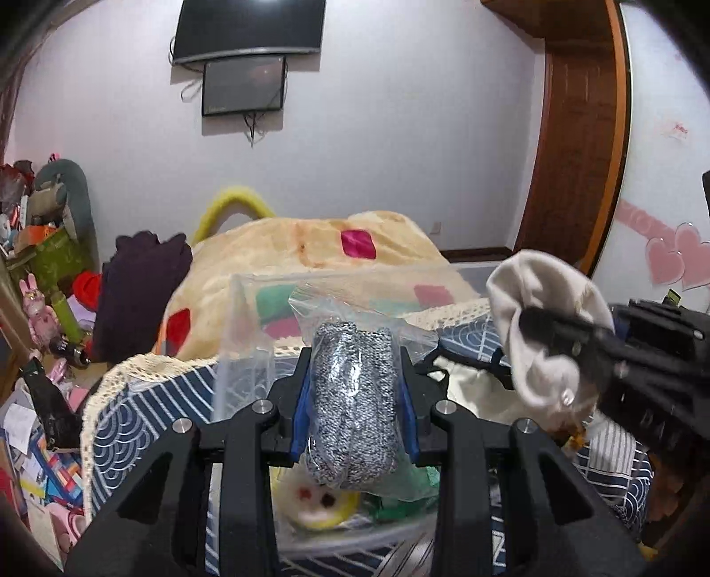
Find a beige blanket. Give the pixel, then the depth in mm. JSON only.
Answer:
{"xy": [311, 249], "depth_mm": 648}

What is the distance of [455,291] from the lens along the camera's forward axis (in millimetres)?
221

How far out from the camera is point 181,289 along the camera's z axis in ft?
1.657

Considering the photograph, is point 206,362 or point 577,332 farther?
point 206,362

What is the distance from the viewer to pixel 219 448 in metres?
0.063

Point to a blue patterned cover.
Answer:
(133,422)

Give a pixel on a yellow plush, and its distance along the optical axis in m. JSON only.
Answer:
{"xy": [315, 502], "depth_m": 0.102}

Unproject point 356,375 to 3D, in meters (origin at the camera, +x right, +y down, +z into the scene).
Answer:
(0.000, 0.035, 0.103)

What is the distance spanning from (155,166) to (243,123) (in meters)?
0.511

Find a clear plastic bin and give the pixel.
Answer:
[249, 337]

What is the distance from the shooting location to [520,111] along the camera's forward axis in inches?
58.12

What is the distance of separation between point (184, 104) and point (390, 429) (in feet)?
4.931

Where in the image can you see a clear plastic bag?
[353,400]

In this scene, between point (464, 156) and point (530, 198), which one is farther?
point (530, 198)

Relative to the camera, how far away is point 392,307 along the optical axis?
21.7 centimetres

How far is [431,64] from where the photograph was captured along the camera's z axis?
1.156 m

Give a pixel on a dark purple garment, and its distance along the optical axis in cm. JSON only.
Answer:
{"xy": [142, 284], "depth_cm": 49.2}

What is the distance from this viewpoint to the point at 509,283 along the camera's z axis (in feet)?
0.428

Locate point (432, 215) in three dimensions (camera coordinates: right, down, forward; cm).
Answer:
(52.0, -48.4, 174.4)

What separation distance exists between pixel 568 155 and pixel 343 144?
160.9 cm

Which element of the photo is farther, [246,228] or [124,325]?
[246,228]

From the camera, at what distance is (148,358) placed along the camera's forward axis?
199mm

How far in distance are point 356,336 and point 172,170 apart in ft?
4.795
